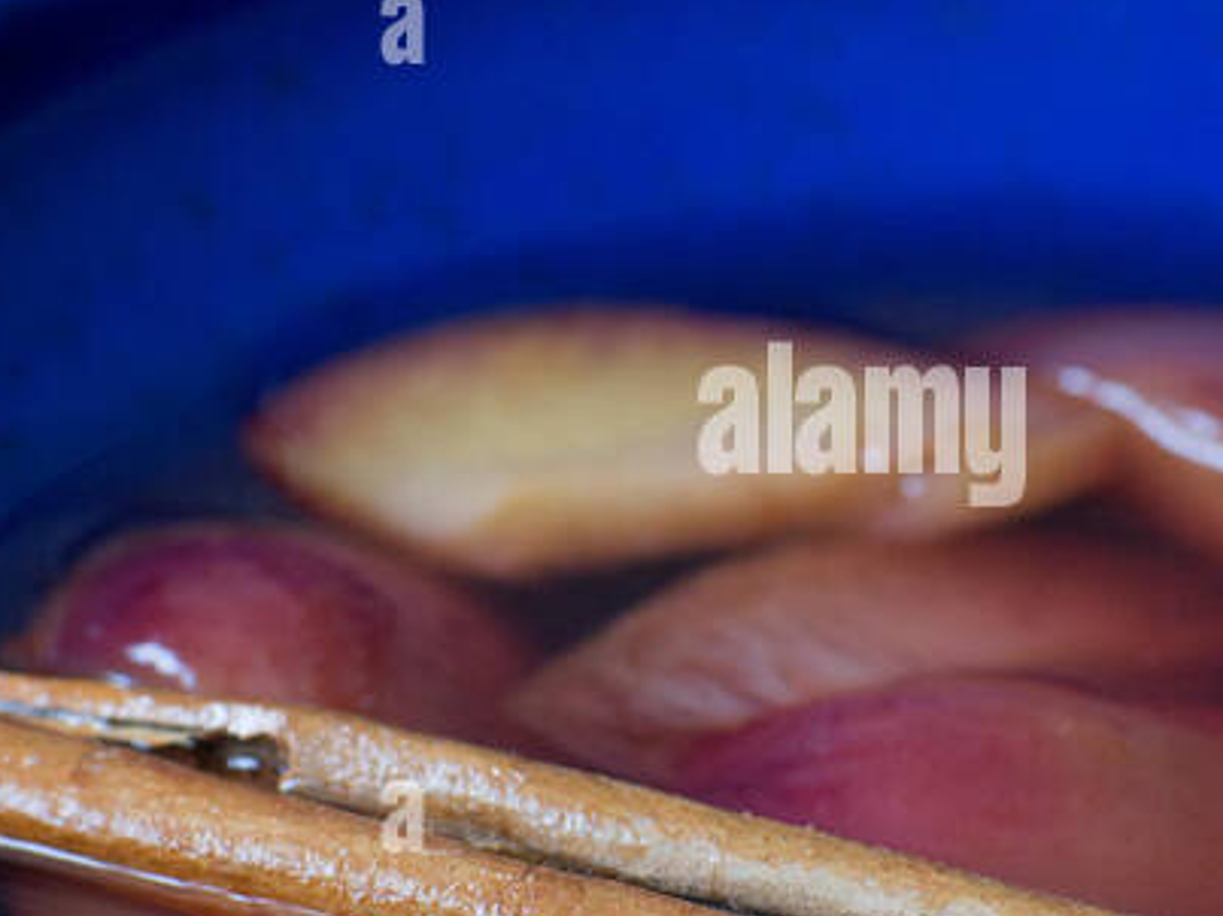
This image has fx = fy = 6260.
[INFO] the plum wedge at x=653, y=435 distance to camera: 35.4 cm
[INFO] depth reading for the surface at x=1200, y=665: 34.2 cm
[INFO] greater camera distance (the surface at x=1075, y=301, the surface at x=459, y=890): the surface at x=1075, y=301
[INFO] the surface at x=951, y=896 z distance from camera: 31.5 cm
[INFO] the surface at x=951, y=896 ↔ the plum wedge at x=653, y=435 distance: 4.9 cm
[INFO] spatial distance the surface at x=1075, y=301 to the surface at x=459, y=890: 7.1 cm
